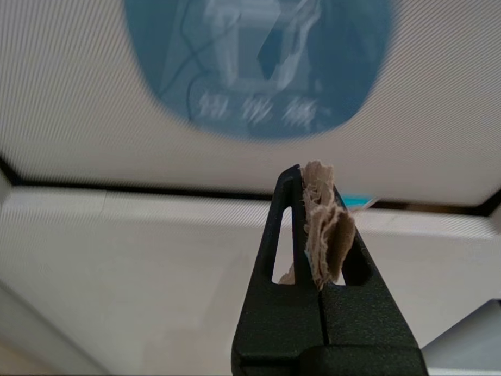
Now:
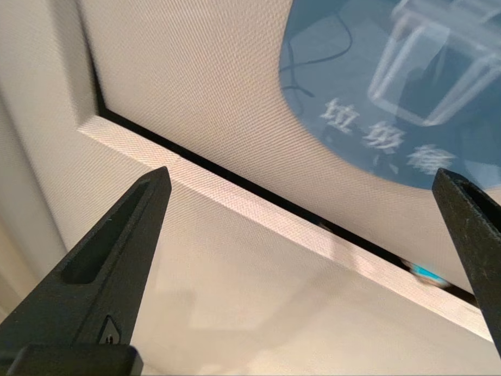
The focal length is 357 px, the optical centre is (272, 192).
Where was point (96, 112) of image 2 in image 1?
[12, 186]
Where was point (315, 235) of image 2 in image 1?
[253, 208]
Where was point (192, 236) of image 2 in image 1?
[151, 258]
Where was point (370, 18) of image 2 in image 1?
[197, 24]
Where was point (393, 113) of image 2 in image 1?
[255, 87]
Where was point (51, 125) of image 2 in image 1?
out of view
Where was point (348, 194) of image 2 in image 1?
[259, 164]
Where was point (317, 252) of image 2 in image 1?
[258, 222]
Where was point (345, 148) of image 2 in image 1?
[235, 129]
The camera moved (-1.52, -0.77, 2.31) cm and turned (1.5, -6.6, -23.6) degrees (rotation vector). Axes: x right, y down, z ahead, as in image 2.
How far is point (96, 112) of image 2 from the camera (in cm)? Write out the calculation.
In image 1: (12, 186)
Lens distortion: small
Corrected for the turn = (12, 186) rotated by (-1.5, 6.6, 23.6) degrees = (90, 107)
Disparity in x = 90 − 96 = -6 px, too small to triangulate
Estimated depth ≈ 18.4 cm
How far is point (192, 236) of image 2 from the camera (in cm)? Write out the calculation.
In image 1: (151, 258)
Lens distortion: small
Corrected for the turn = (151, 258) rotated by (-1.5, 6.6, 23.6) degrees = (177, 221)
Disparity in x = 177 − 192 = -15 px
Pixels from centre = 177 − 272 = -95 px
Depth = (focal length × move right − pixels from centre × move ahead) / disparity = (357 × (-1.52) − (-95) × 2.31) / (-15) = (-542.64 − (-219.45)) / (-15) = -323.19 / (-15) = 21.5 cm
